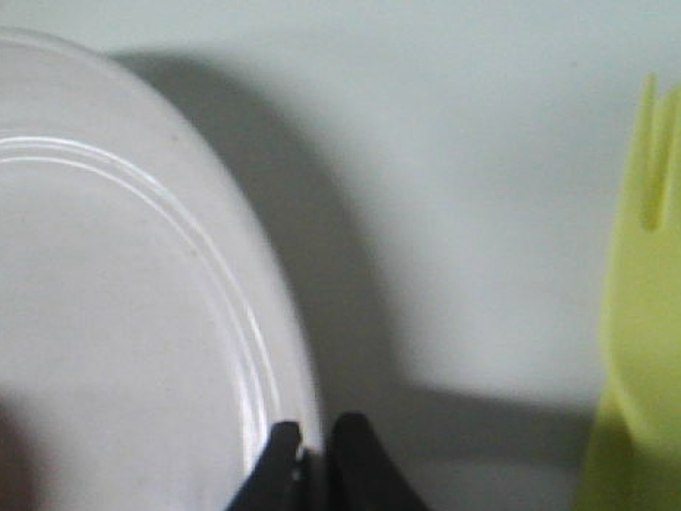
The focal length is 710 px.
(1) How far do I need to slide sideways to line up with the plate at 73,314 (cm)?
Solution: left 5.6 centimeters
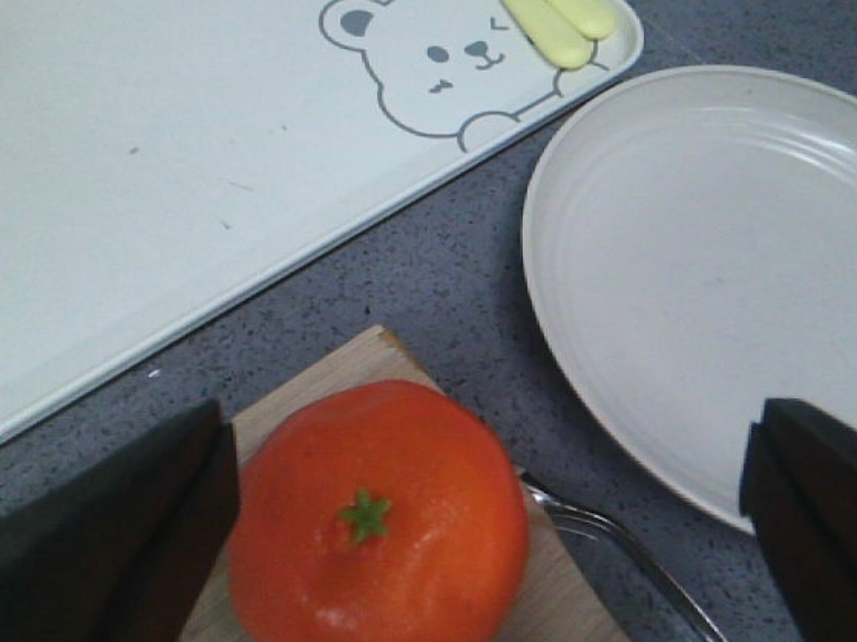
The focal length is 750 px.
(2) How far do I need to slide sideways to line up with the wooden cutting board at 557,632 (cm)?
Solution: right 1.9 centimeters
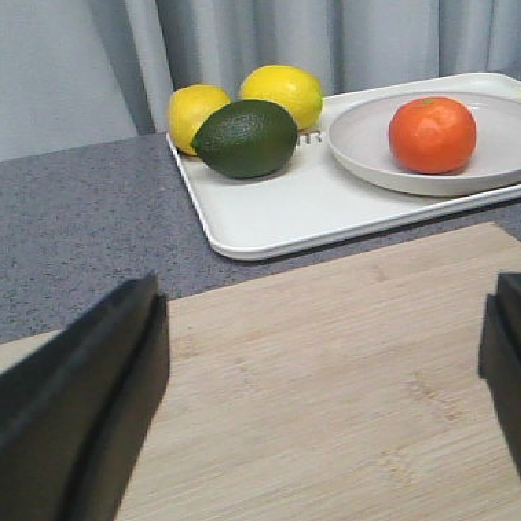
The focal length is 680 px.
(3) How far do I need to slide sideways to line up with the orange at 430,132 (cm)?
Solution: right 8.8 centimeters
